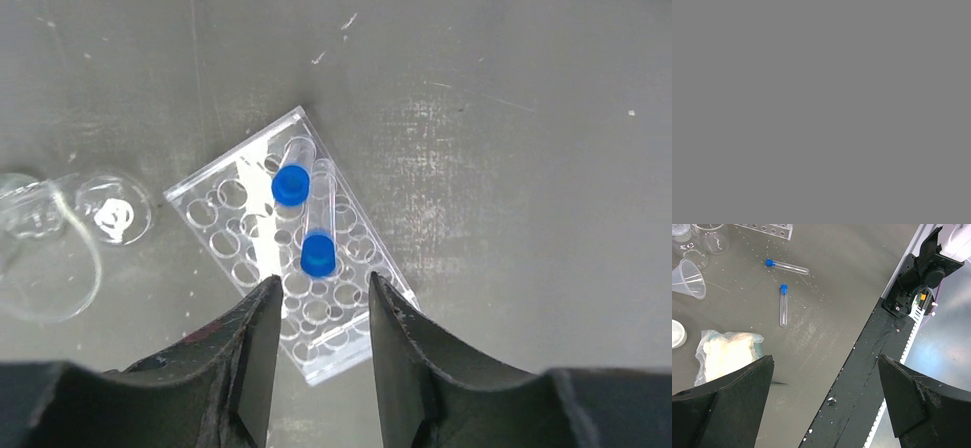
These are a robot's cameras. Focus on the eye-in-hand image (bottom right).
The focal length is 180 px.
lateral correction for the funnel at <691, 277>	217 mm left
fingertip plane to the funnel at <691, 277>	176 mm
